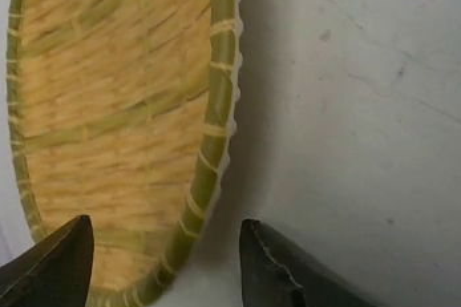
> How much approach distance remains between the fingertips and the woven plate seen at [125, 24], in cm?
around 8.1 cm
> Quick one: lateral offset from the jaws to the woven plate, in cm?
1.7 cm to the left
